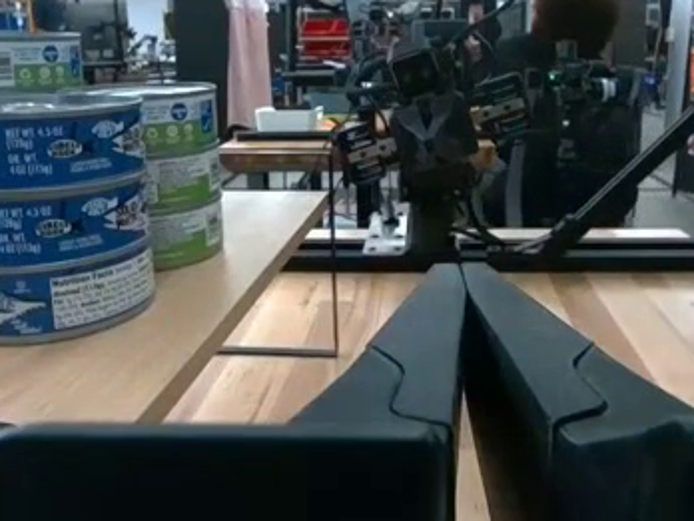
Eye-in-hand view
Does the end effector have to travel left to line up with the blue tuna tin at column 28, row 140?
yes

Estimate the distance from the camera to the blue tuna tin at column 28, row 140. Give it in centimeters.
~24.7 centimeters

